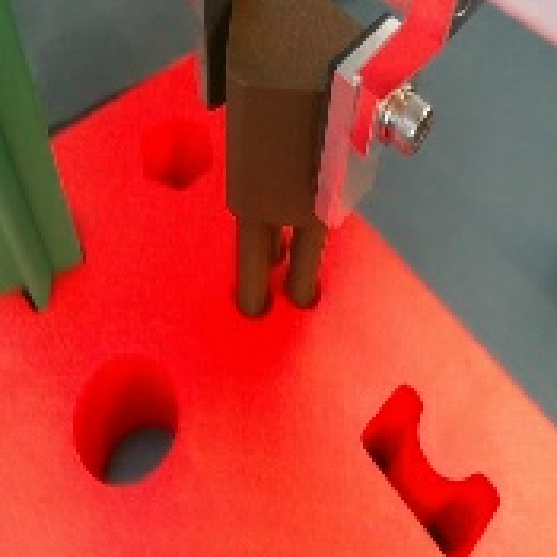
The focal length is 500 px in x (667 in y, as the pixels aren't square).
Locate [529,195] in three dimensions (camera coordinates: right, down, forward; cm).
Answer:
(14.9, -3.7, 30.3)

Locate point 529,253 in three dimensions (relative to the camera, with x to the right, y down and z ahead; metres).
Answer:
(0.139, -0.011, 0.283)

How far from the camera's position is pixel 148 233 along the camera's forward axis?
204 mm

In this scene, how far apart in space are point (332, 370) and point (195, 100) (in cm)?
12.3

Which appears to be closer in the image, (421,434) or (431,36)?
(431,36)

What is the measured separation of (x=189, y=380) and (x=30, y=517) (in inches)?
2.33

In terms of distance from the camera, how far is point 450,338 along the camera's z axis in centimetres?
19.5

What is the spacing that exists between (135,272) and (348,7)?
0.259 meters

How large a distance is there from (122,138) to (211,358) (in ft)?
0.314

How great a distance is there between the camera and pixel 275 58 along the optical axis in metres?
0.123

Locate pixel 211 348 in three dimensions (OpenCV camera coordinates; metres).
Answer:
(-0.025, 0.019, 0.184)

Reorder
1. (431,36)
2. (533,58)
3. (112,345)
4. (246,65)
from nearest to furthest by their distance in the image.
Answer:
(431,36)
(246,65)
(112,345)
(533,58)

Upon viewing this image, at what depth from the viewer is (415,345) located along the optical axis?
0.192 metres

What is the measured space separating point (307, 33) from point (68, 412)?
0.399 feet

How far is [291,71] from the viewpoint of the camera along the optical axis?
121 millimetres

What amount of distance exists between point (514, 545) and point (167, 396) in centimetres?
12.3

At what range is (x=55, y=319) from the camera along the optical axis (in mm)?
183

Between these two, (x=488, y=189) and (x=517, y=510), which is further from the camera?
(x=488, y=189)

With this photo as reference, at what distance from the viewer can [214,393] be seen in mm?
177

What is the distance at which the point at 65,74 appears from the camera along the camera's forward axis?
11.18 inches

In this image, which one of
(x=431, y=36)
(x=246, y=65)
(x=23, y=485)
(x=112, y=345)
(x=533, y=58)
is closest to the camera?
(x=431, y=36)

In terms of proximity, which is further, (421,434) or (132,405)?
(132,405)

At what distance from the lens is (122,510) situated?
15.7 cm
